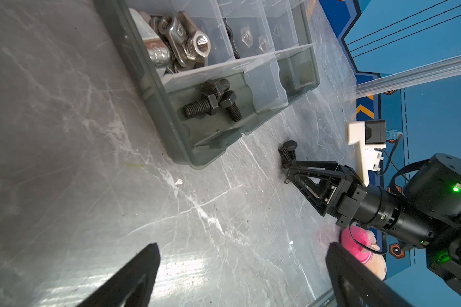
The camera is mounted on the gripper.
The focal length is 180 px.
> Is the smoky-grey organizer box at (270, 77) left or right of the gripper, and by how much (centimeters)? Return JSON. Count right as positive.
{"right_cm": 4}
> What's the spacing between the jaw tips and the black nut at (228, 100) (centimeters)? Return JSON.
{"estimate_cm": 15}
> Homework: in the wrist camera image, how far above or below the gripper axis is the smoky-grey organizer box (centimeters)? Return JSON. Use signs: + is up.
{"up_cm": 7}
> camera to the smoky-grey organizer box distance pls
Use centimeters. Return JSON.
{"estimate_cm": 23}
